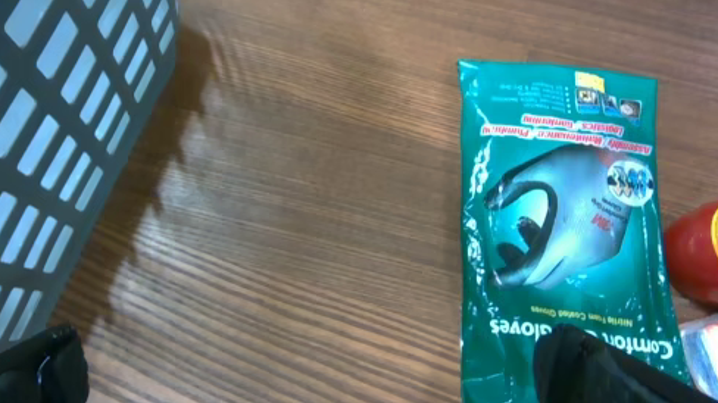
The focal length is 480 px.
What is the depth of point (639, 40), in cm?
36.7
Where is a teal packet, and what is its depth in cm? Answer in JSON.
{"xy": [562, 237], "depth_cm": 29.7}
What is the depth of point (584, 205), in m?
0.303
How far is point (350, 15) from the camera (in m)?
0.370
